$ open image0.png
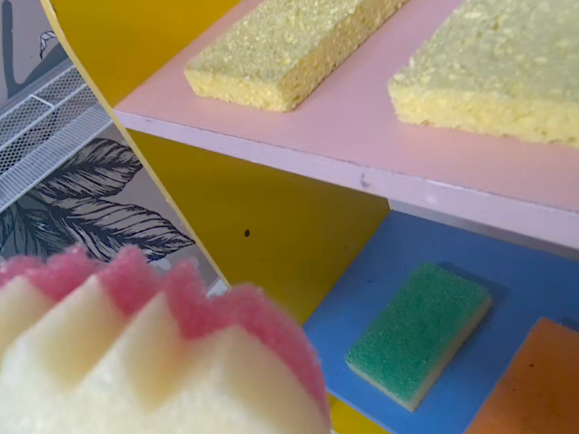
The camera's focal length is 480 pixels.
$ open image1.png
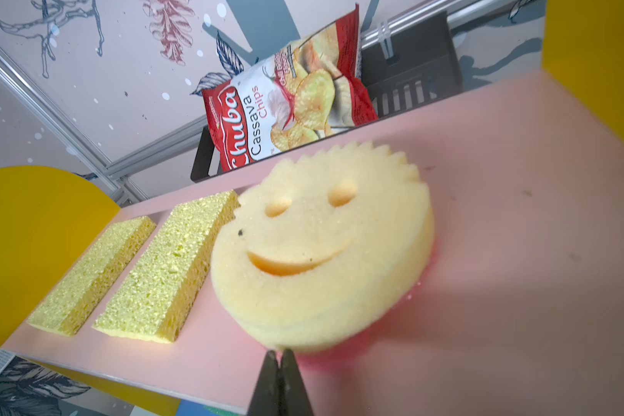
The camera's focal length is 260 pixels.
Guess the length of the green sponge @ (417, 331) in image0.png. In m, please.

around 0.119 meters

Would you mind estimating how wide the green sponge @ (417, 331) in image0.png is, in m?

around 0.069 meters

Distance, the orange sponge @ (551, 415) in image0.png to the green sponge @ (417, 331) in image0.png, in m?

around 0.113 meters

